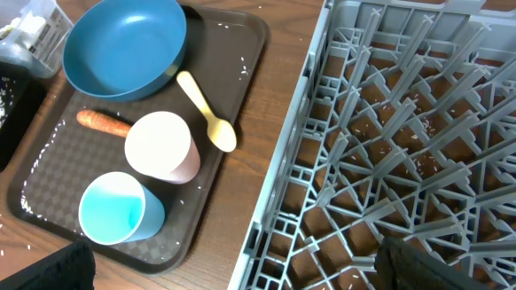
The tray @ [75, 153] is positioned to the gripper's left.
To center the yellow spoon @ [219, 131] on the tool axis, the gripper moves 1.5 cm to the left and 5.6 cm down.
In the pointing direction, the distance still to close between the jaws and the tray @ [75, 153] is 32.7 cm.
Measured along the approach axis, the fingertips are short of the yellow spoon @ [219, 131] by 29.2 cm.
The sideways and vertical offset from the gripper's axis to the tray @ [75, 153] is 23.7 cm to the left and 10.4 cm down.
